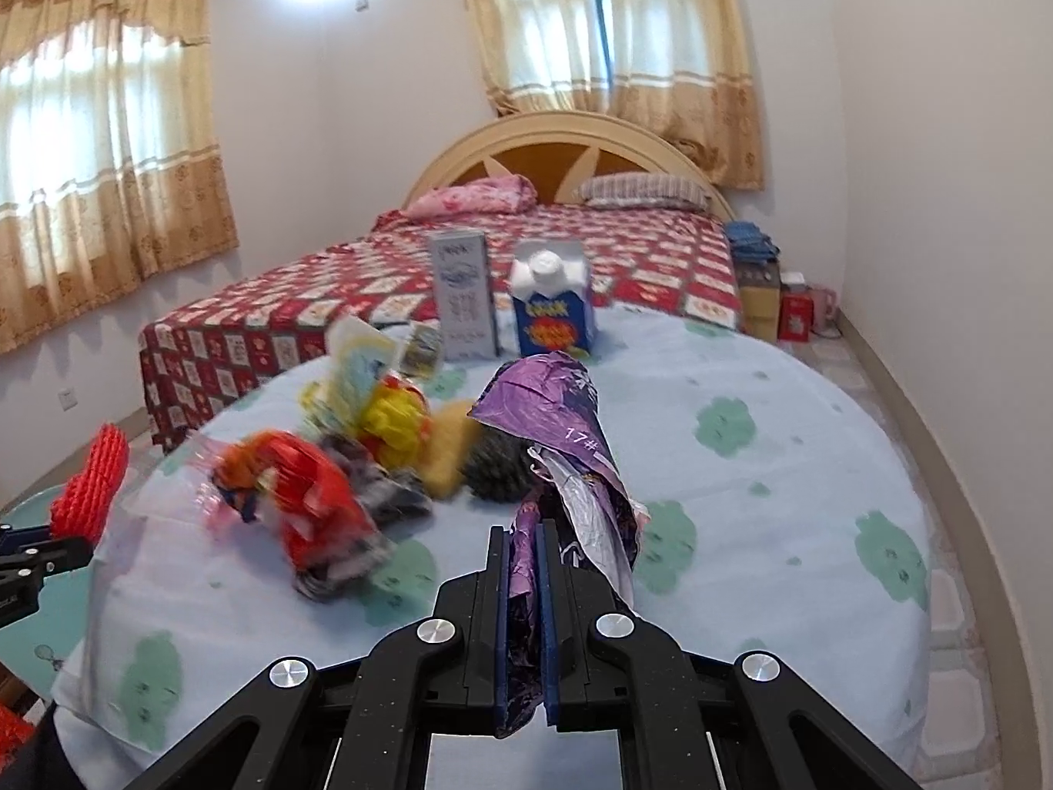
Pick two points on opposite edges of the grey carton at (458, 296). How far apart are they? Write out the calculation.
Actual size: about 5.7 cm
Endpoints: (435, 299), (491, 292)
Size in pixels = sqrt((491 - 435)^2 + (299 - 292)^2) = 56 px
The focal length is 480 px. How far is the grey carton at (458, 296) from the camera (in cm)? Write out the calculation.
Distance = focal length * actual size / size in pixels = 480 * 5.7 / 56 = 48.9 cm
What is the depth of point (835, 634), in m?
0.151
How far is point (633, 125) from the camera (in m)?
2.081
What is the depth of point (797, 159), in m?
1.849
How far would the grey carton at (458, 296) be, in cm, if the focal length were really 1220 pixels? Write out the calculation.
Distance = focal length * actual size / size in pixels = 1220 * 5.7 / 56 = 124.2 cm
